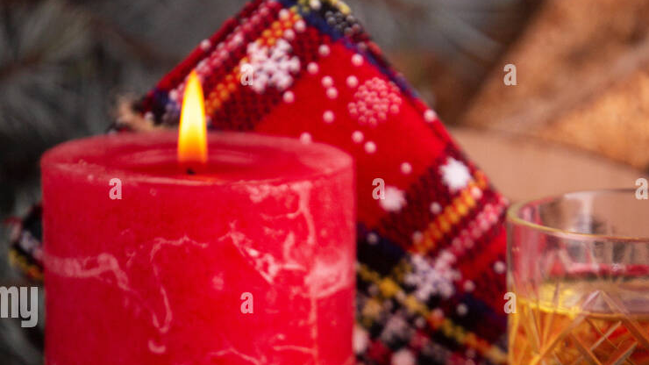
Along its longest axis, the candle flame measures two centimetres.
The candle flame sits fifty centimetres from the camera.
